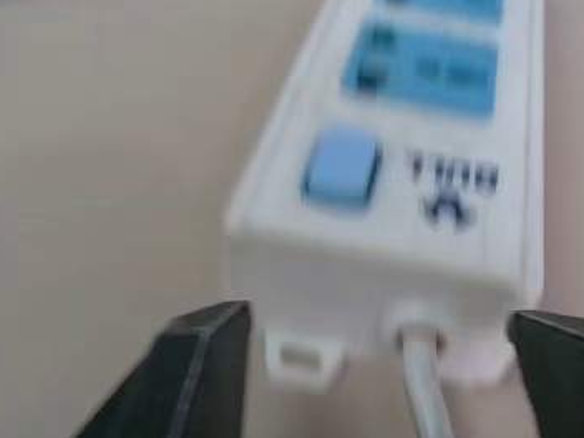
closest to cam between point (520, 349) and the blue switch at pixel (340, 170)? Point (520, 349)
